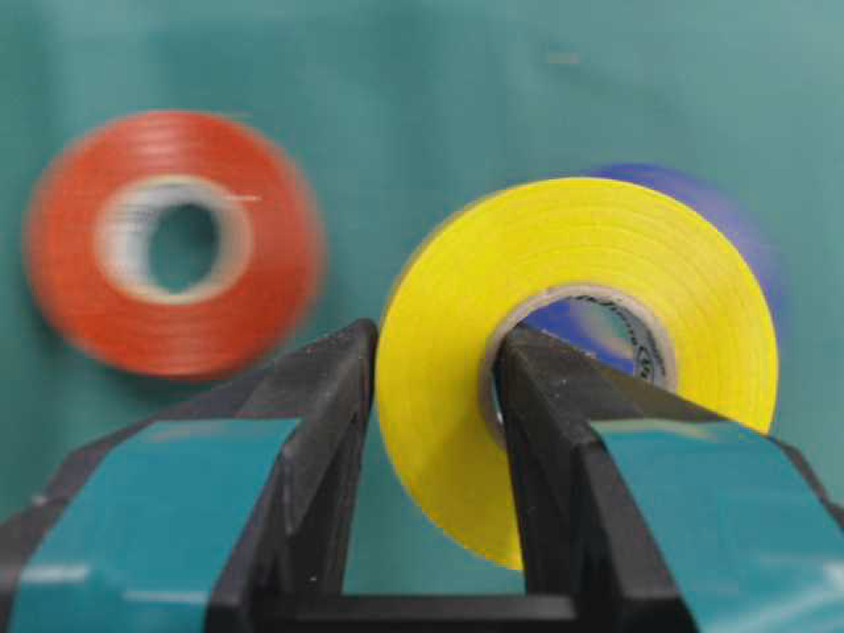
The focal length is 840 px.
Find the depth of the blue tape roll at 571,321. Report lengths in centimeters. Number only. 22
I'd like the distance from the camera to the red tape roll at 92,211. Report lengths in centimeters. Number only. 23
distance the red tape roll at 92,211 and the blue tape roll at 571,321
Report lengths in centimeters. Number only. 13
